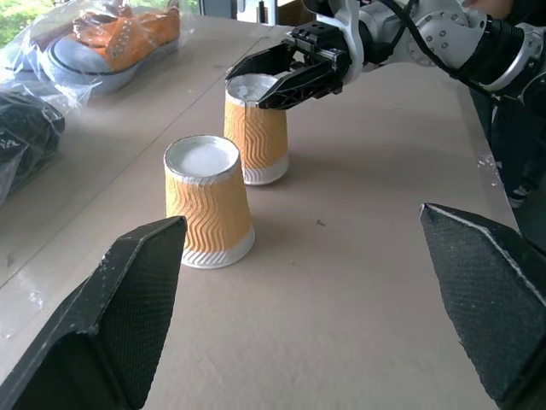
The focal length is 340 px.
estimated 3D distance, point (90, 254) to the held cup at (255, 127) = 17.4cm.
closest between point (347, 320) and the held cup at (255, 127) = Point (347, 320).
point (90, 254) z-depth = 27.5cm.
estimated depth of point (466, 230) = 7.8cm.
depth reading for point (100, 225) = 29.9cm.
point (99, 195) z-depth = 32.8cm.
